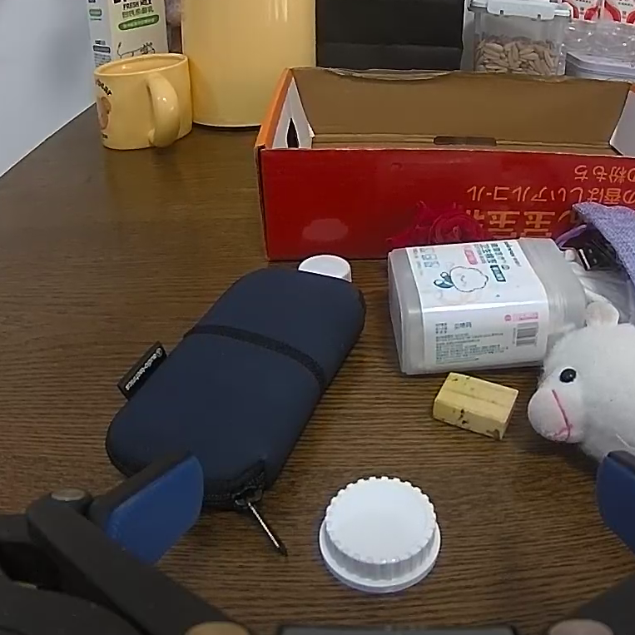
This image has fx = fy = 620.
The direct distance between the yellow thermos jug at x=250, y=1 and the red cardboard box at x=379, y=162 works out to 30.8 centimetres.
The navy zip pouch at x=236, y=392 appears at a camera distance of 22.6 centimetres.
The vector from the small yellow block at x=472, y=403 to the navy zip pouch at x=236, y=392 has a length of 9.4 centimetres.
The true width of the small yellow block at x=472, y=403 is 3.0 centimetres.
